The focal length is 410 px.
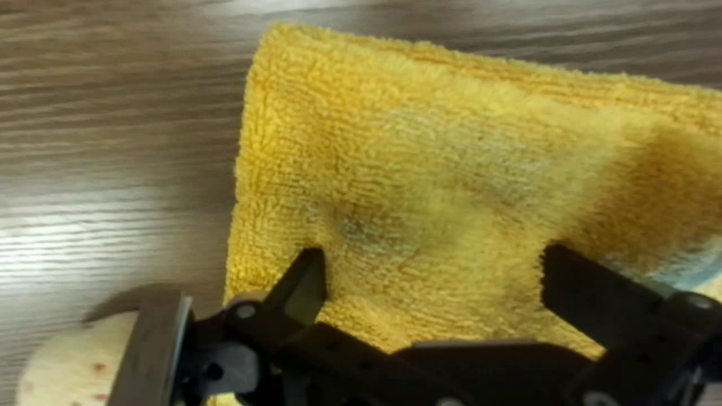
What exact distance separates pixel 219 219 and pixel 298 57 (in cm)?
7.0

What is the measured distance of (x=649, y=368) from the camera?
0.079m

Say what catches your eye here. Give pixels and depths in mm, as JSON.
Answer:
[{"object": "yellow towel", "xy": [440, 186], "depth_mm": 136}]

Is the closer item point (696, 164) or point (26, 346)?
point (696, 164)

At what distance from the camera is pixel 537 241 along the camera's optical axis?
0.141 meters

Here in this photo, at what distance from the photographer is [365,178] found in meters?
0.135

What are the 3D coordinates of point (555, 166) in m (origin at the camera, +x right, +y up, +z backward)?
(0.061, 0.012, -0.129)

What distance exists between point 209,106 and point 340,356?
0.334ft

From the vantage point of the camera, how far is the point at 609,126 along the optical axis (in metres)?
0.124

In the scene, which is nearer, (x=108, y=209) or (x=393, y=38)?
(x=393, y=38)

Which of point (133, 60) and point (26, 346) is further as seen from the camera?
point (26, 346)

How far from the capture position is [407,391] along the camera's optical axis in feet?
0.245

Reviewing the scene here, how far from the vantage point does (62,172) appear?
0.157m

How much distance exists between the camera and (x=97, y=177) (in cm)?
15.7

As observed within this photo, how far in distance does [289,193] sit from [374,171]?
3.0 centimetres

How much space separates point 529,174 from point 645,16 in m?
0.060

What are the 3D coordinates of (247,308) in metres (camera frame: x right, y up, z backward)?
(-0.031, -0.028, -0.113)

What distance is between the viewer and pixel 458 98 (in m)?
0.123
